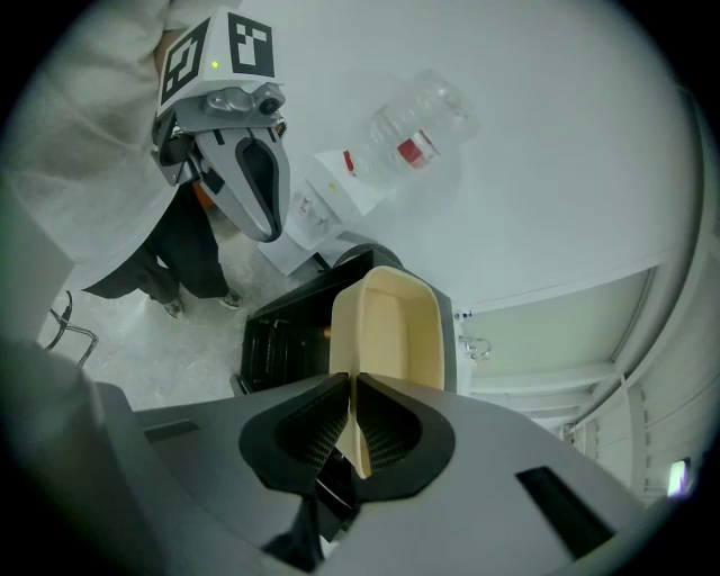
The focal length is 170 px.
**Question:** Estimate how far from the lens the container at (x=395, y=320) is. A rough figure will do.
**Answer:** approximately 177 mm

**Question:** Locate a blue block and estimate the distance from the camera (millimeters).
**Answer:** not visible

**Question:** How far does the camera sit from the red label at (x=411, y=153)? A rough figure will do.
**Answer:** approximately 443 mm

